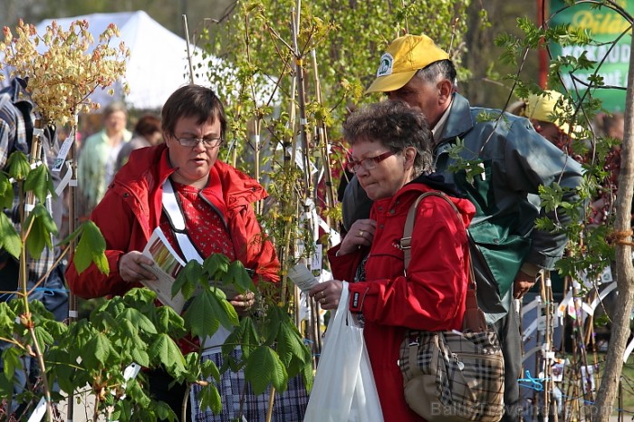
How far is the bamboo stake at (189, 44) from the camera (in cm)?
818.5
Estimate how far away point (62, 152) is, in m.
6.738
